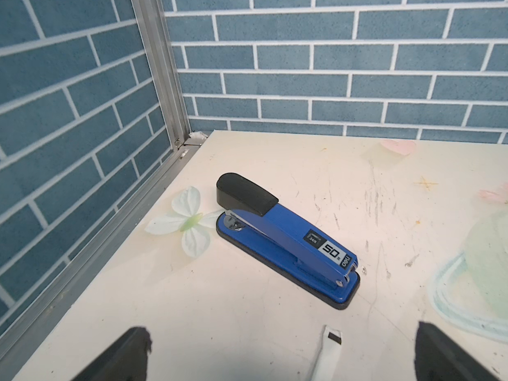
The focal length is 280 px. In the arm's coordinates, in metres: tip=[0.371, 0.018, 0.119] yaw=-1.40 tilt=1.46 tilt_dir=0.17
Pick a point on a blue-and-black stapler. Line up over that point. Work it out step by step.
Blue-and-black stapler: pixel (286, 242)
Going straight down, the gripper lands: below the image
Gap right in the image ~ 0.004 m
Gap up in the image ~ 0.114 m
Image right, in the arm's axes = (cos(yaw), sin(yaw)) = (cos(-1.40), sin(-1.40)) = (0.170, -0.985)
Image up, in the arm's axes = (-sin(yaw), cos(yaw)) = (0.985, 0.170)
Move = gap right * image right + gap up * image up = 0.004 * (0.170, -0.985) + 0.114 * (0.985, 0.170) = (0.113, 0.015) m
Goal = tip + move = (0.371, 0.018) + (0.113, 0.015) = (0.484, 0.033) m
Distance to move = sqrt(0.113**2 + 0.015**2) = 0.114 m
Lined up already (within 0.02 m)? 0.114 >= 0.02, so no
